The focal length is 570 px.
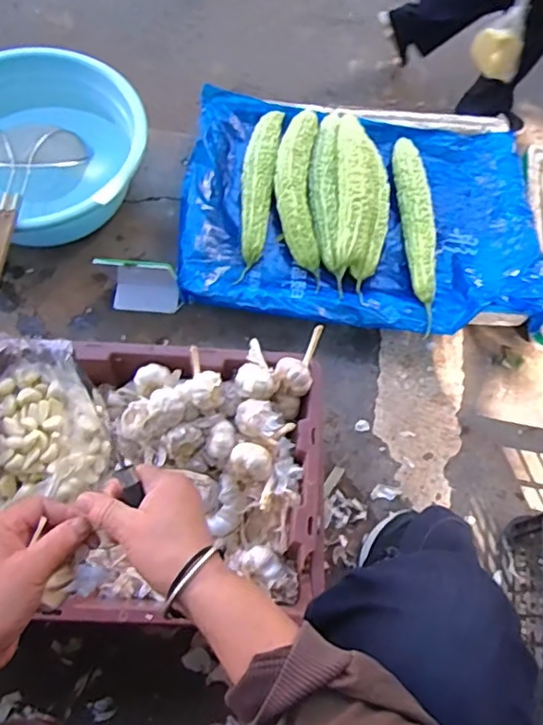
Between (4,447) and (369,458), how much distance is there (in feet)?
1.74

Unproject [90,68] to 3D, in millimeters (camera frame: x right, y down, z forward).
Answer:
(-307, -497, 963)

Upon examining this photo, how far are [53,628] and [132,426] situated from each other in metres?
0.30

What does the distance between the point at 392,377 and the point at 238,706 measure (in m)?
0.67

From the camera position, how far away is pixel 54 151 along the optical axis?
940 millimetres

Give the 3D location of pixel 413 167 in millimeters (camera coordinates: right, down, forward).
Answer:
(260, -355, 1037)

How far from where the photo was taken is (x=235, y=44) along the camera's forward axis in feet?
6.79

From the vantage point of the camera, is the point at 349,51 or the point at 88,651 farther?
the point at 349,51

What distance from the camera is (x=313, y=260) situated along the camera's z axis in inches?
38.35

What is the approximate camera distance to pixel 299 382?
743 millimetres

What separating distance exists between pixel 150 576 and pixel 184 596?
3.0 cm

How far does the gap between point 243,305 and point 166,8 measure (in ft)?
5.45

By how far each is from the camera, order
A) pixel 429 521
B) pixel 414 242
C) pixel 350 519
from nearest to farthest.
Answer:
pixel 429 521 → pixel 350 519 → pixel 414 242

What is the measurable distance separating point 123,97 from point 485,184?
0.67 meters

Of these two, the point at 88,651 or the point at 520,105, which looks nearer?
the point at 88,651

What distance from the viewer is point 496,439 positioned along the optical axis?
3.047 feet

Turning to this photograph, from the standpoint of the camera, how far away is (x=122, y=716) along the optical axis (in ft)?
2.43

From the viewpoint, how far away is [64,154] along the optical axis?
0.96m

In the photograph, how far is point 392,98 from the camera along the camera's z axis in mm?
2089

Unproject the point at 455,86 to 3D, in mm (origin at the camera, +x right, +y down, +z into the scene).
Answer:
(656, -983, 2027)

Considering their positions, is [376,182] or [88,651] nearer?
[88,651]

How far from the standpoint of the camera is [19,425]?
2.468ft

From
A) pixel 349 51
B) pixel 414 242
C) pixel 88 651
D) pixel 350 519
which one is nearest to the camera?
pixel 88 651
